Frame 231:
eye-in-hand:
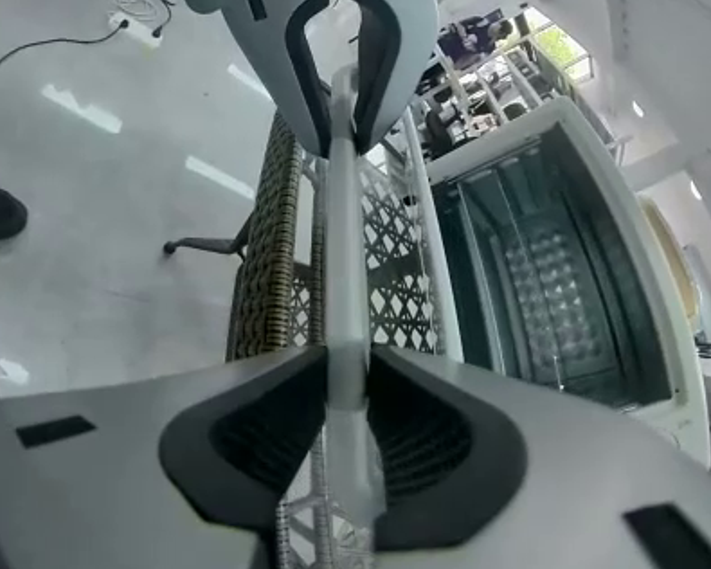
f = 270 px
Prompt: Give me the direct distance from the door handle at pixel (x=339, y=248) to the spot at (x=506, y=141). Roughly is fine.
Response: About 12 inches apart.

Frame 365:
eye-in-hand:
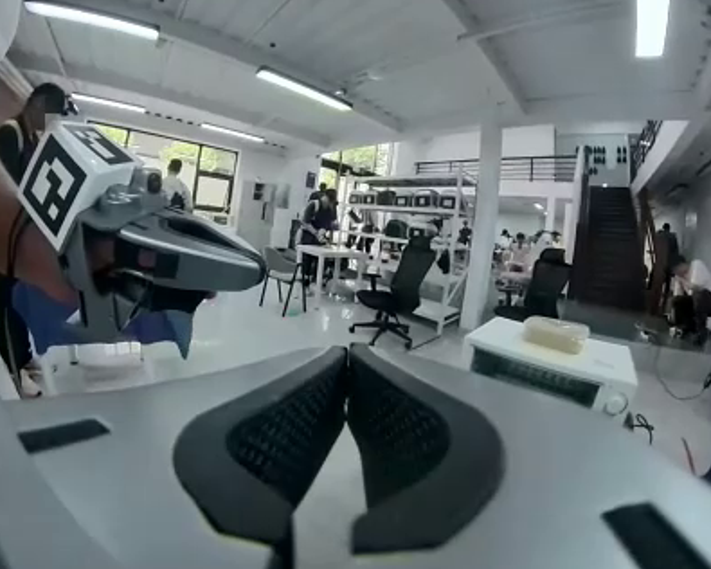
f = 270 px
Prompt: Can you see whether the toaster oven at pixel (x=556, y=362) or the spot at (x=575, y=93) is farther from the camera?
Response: The spot at (x=575, y=93) is the more distant one.

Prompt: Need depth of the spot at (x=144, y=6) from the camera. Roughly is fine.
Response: 49 inches from the camera.

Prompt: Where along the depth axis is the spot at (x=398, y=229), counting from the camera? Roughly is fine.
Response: It's roughly 145 inches from the lens.

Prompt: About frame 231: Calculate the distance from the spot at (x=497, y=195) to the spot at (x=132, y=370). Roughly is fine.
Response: Roughly 35 inches.

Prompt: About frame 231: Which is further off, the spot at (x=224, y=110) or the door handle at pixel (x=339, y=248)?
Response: I think the spot at (x=224, y=110).

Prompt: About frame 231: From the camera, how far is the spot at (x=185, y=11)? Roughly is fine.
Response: It's 31 inches away.

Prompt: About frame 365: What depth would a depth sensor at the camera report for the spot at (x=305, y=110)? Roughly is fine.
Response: I'd estimate 146 inches.

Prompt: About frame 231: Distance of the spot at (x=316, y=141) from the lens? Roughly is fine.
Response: 5 inches from the camera.

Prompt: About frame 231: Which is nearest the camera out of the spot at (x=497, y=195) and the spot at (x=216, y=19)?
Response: The nearer one is the spot at (x=497, y=195).

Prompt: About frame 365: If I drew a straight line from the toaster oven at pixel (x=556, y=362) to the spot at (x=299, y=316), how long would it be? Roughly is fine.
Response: About 119 inches, straight-line.

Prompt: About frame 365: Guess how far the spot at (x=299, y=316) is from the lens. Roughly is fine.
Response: Its depth is about 132 inches.

